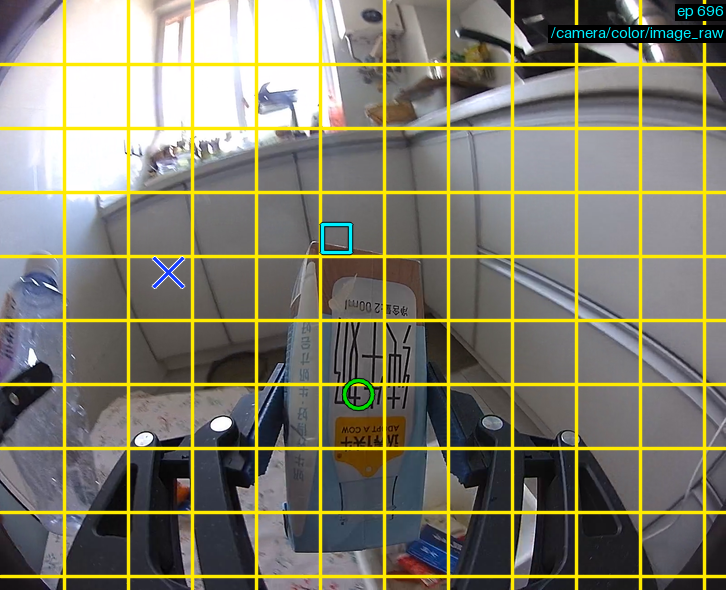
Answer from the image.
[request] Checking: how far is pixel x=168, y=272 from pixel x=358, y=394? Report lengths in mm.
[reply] 1053
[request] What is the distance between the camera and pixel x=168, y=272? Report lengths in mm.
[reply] 864
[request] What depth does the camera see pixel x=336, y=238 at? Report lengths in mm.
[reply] 962
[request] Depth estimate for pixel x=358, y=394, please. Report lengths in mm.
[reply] 87
